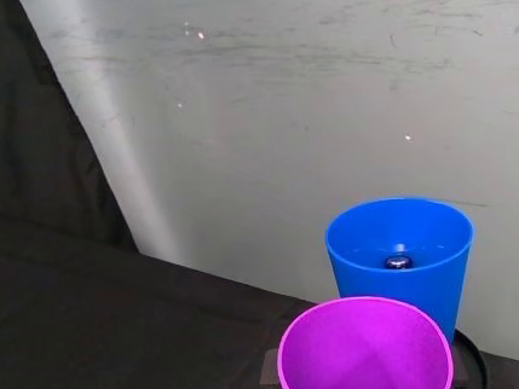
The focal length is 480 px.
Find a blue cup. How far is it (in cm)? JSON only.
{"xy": [402, 249], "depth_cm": 23.6}
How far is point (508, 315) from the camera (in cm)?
72.0
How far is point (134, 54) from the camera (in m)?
0.799
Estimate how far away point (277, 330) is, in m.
0.409
